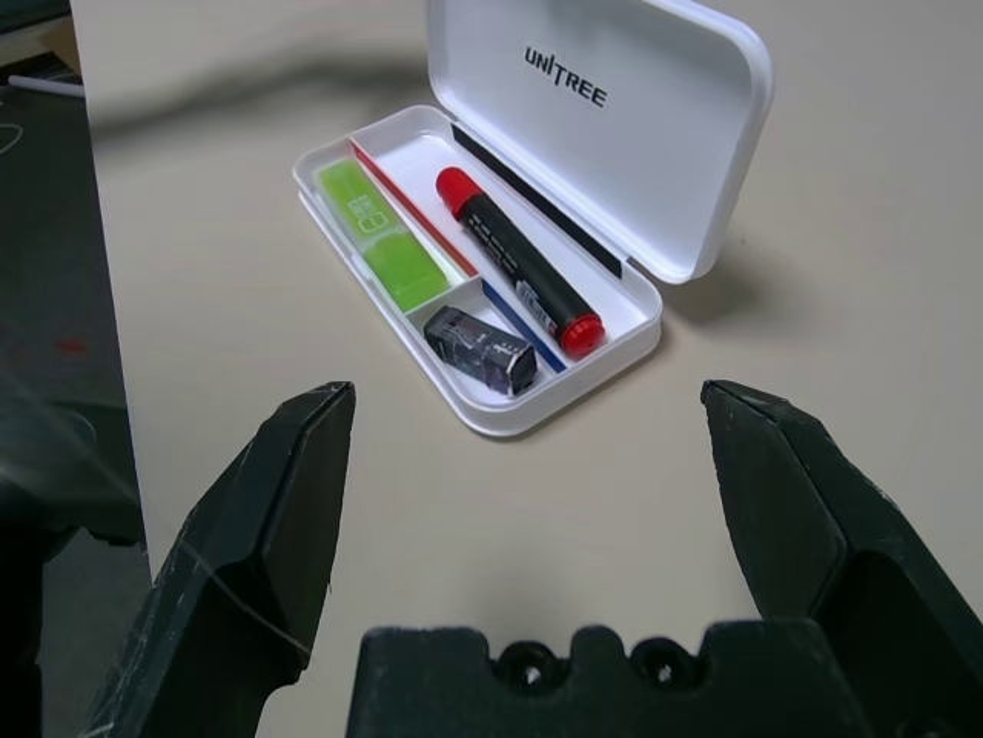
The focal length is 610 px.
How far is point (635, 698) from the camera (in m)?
0.056
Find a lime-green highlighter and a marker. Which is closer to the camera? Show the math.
Lime-green highlighter: pixel (390, 249), depth ≈ 25.5 cm
Marker: pixel (555, 303), depth ≈ 22.2 cm
Compare the depths: 22.2 < 25.5
Answer: marker
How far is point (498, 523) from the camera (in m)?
0.192
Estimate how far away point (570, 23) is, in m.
0.223
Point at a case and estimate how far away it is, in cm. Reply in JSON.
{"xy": [605, 119], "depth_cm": 22.5}
